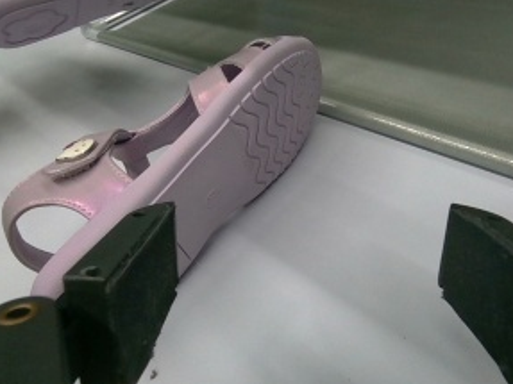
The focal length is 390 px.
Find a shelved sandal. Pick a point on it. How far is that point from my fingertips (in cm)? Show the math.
Where the fingertips would meet: at (301, 218), depth ≈ 11.2 cm
Shelved sandal: at (236, 129), depth ≈ 16.4 cm
Forward = object depth − fingertip depth = 16.4 − 11.2 = 5.2 cm
Right of the fingertips ≈ -2.3 cm
Down from the fingertips ≈ -3.5 cm
Total distance = √(forward² + right² + down²) = √(5.2² + (-2.3)² + (-3.5)²) = 6.7 cm
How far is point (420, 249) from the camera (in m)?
0.168
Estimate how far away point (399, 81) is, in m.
0.255
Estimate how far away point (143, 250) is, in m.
0.078
